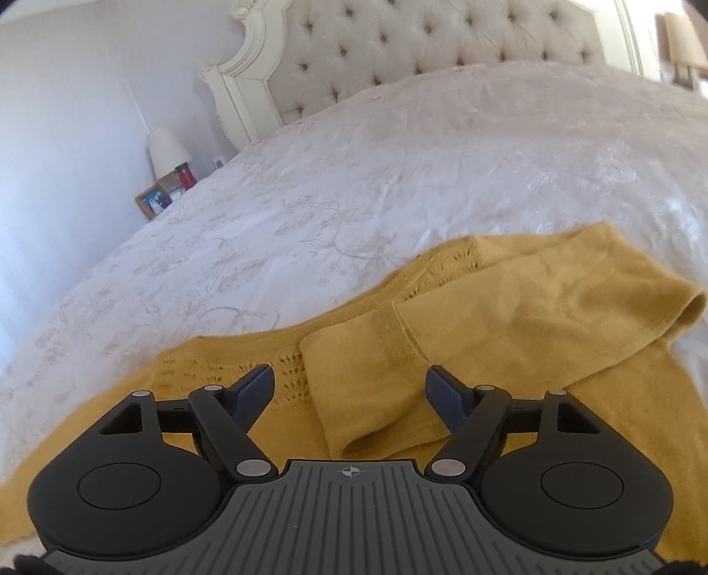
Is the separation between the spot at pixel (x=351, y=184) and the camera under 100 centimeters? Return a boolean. true
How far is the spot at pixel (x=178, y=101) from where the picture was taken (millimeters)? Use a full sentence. The spot at pixel (x=178, y=101) has a depth from the camera of 1268 millimeters.
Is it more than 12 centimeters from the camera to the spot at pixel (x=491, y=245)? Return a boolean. true
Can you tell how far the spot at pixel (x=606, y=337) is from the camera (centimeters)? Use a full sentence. From the lens, the spot at pixel (x=606, y=337) is about 15.0 centimeters away.
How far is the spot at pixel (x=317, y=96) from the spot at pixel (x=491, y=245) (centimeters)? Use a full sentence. The direct distance between the spot at pixel (x=317, y=96) and the spot at pixel (x=491, y=245) works out to 113.0 centimeters.
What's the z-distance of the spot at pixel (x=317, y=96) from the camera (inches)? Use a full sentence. From where the picture was taken, the spot at pixel (x=317, y=96) is about 42.7 inches away.
